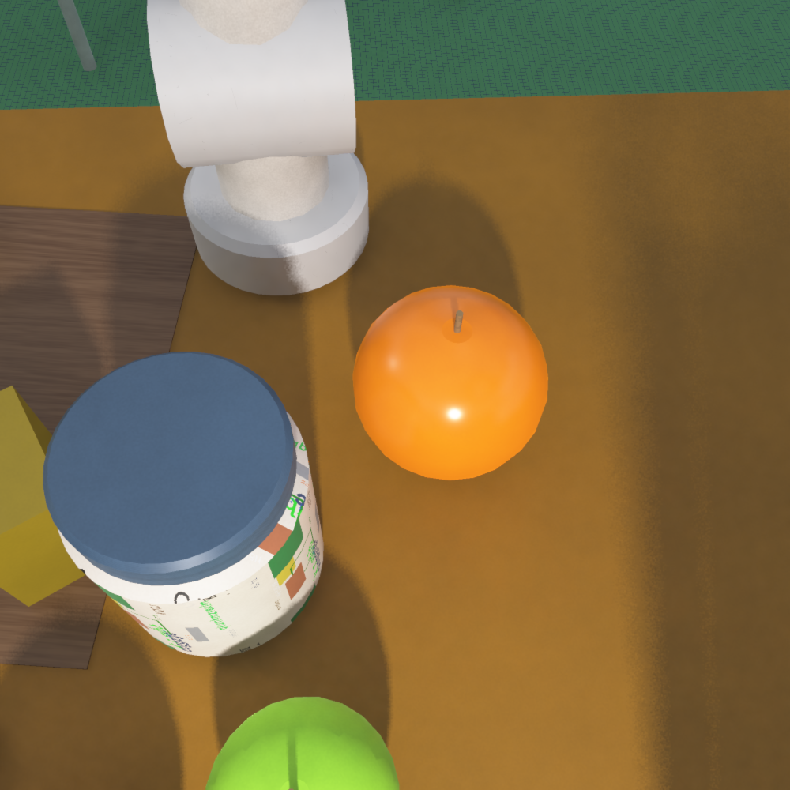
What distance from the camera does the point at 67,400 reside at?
336 millimetres

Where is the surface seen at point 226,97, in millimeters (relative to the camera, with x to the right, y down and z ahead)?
(-63, -110, 281)

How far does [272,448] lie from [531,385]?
0.10 m

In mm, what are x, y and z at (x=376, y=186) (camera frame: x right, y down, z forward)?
(-10, -113, 408)

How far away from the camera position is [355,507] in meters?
0.31

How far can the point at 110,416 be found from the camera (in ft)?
0.73

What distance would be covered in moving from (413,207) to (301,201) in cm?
8.1

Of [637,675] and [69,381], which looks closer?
[637,675]

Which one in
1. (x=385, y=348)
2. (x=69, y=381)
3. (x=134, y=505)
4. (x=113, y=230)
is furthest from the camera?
(x=113, y=230)

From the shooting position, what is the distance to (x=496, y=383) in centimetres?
26.8

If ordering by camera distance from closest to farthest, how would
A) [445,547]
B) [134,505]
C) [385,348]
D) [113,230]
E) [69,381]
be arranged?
[134,505] < [385,348] < [445,547] < [69,381] < [113,230]

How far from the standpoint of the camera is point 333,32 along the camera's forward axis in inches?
10.98

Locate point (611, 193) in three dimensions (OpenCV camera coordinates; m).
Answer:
(0.117, -0.109, 0.408)

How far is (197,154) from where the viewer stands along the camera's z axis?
0.986ft

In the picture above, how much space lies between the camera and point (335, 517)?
310 mm

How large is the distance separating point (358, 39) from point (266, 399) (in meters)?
1.64

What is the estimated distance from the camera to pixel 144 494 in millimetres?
211

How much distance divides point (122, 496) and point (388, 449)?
0.350 feet

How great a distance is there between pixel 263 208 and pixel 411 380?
0.407 feet

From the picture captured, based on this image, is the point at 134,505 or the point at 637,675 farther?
the point at 637,675

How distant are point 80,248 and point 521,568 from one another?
0.871 feet

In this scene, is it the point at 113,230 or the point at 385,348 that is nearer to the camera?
the point at 385,348

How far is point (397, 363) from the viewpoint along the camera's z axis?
272mm
